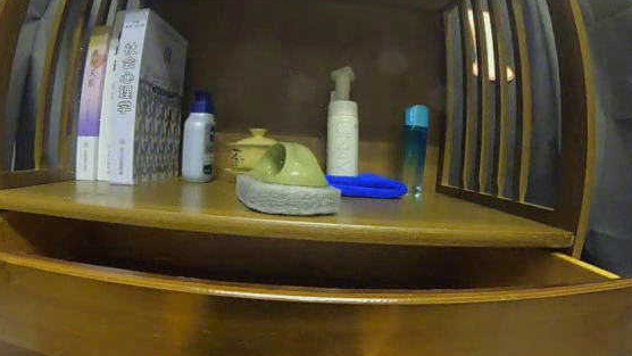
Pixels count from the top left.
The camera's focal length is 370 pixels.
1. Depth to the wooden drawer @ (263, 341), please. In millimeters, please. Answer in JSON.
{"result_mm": 128}
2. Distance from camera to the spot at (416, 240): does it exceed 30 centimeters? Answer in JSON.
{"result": false}
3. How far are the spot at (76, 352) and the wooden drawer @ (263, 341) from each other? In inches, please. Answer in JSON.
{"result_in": 3.4}
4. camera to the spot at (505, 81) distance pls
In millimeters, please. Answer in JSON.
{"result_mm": 391}
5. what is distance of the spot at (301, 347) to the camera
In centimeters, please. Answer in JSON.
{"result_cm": 12.9}
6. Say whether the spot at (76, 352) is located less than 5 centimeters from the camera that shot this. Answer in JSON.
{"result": false}
